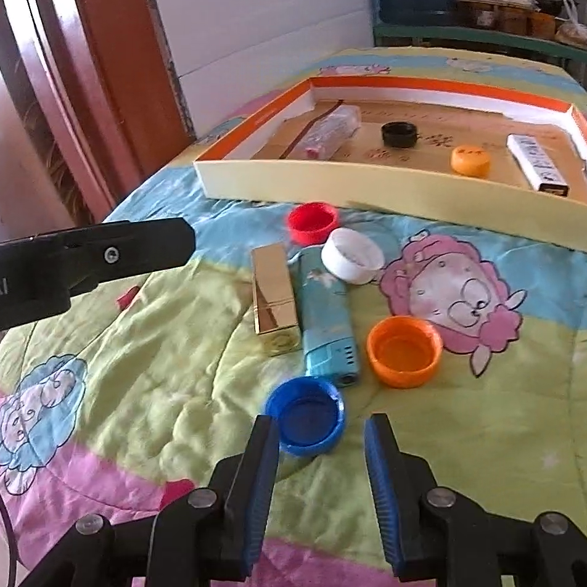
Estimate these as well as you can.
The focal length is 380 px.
- Suppose a haze effect is added that grows stronger toward the top of the picture; which of the blue bottle cap at <306, 407> or the red cap at <309, 221> looks hazier?
A: the red cap
B: the blue bottle cap
- A
- If this photo were turned upside down, which would then appear higher in it: the blue bottle cap at <306, 407> or the white cap at <351, 254>?
A: the blue bottle cap
B: the white cap
- A
